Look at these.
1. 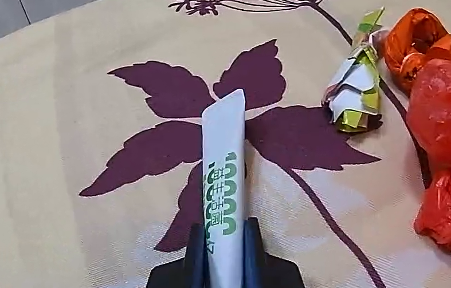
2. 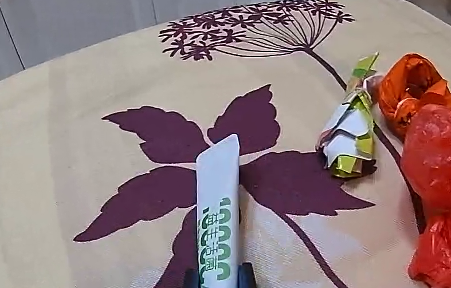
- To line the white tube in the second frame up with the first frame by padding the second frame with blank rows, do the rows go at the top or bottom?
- Bottom
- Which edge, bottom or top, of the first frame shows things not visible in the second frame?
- Bottom
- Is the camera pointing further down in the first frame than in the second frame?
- Yes
